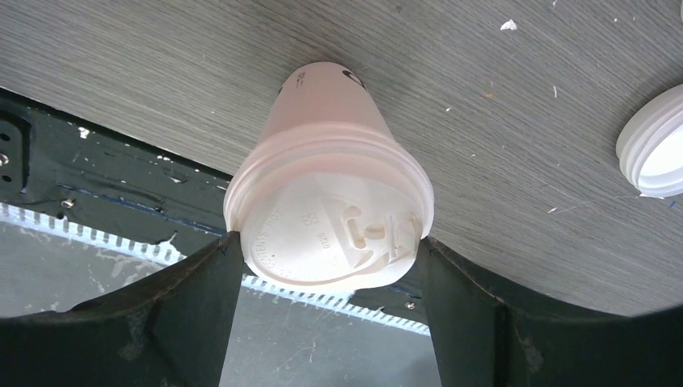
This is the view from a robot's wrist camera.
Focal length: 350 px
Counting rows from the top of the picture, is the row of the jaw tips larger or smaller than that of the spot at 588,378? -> Smaller
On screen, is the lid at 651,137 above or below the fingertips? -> Above
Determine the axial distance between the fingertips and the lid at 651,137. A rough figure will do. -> 0.11m
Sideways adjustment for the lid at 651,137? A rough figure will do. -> 0.22m right
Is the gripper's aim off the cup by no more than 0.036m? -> Yes
